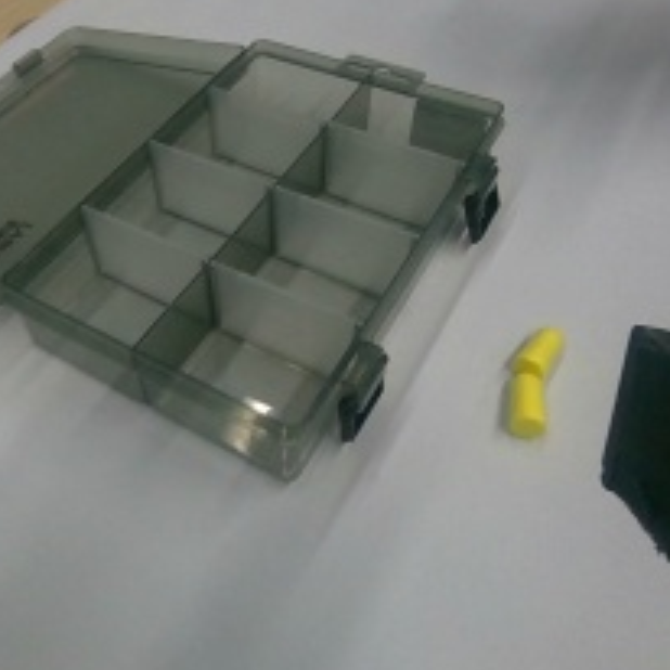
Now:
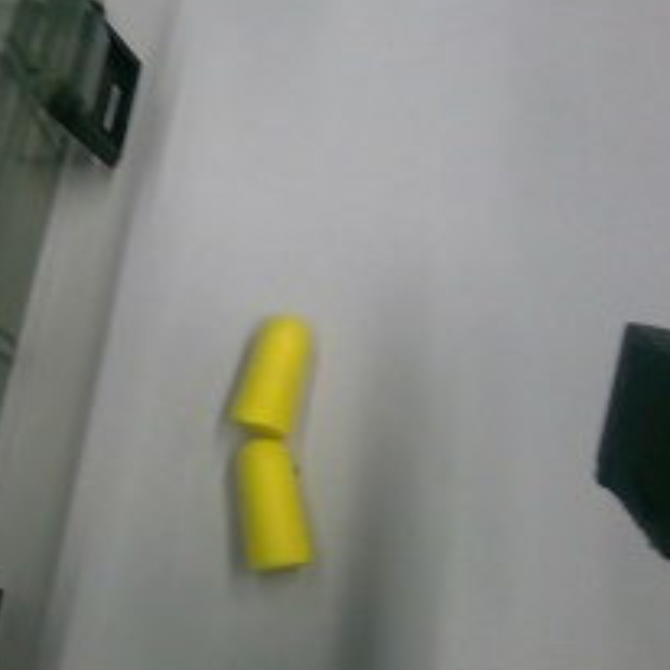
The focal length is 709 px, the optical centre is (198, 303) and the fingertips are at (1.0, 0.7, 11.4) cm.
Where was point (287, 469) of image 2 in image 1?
[540, 386]
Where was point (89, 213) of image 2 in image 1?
[452, 261]
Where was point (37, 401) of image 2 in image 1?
[405, 335]
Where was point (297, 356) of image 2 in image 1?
[556, 343]
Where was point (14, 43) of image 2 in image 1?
[465, 169]
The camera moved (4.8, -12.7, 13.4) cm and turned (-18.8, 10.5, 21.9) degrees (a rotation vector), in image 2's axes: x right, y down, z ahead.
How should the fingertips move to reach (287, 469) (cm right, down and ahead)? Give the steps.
Match in image 1: (540, 386)
Lens distortion: small
Without the rotation = (540, 386) rotated by (18.8, -10.5, -21.9) degrees = (366, 50)
Disparity in y = 50 - 469 = -419 px
Pixels from centre = 50 - 303 = -253 px
Depth = (focal length * move down - pixels from centre * move ahead) / disparity = (709 * (-12.7) - (-253) * 13.4) / (-419) = (-9004.3 - (-3390.2)) / (-419) = -5614.1 / (-419) = 13.4 cm
Right of the camera = (x - centre x) * depth / focal length = (287 - 198) * 13.4 / 709 = 1.7 cm
Down from the camera = (y - centre y) * depth / focal length = (469 - 303) * 13.4 / 709 = 3.1 cm
Offset = (right, down, depth) - fingertips = (1.7, 3.1, 13.4) - (1.0, 0.7, 11.4) = (0.7, 2.4, 2.0) cm
Between the fingers? no
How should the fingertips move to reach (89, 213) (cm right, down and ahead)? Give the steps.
Match in image 1: (452, 261)
Lens distortion: small
Without the rotation = (452, 261) rotated by (18.8, -10.5, -21.9) degrees = (251, -48)
Disparity in y = -48 - 213 = -261 px
Pixels from centre = -48 - 303 = -351 px
Depth = (focal length * move down - pixels from centre * move ahead) / disparity = (709 * (-12.7) - (-351) * 13.4) / (-261) = (-9004.3 - (-4703.4)) / (-261) = -4300.9 / (-261) = 16.5 cm
Right of the camera = (x - centre x) * depth / focal length = (89 - 198) * 16.5 / 709 = -2.5 cm
Down from the camera = (y - centre y) * depth / focal length = (213 - 303) * 16.5 / 709 = -2.1 cm
Offset = (right, down, depth) - fingertips = (-2.5, -2.1, 16.5) - (1.0, 0.7, 11.4) = (-3.5, -2.8, 5.1) cm
Between the fingers? no
